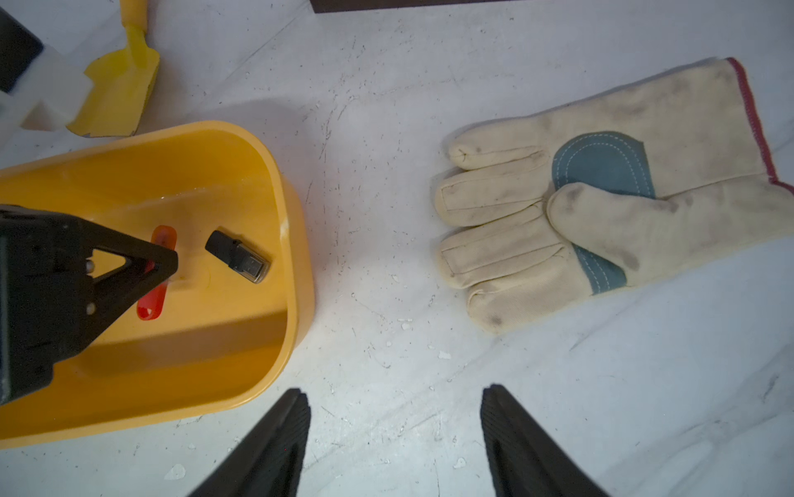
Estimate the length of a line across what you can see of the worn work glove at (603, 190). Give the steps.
Physical size ≈ 13.6 cm
Endpoints: (575, 103), (635, 286)
Apparent size = sqrt((635 - 575)^2 + (286 - 103)^2) = 193 px
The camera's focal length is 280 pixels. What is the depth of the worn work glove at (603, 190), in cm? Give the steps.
Depth = focal length * physical size / apparent size = 280 * 13.6 / 193 = 19.7 cm
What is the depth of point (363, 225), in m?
0.231
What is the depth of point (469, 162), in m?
0.211
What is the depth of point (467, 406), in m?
0.212
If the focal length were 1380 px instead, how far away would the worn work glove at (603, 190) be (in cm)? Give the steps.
Depth = focal length * physical size / apparent size = 1380 * 13.6 / 193 = 97.2 cm
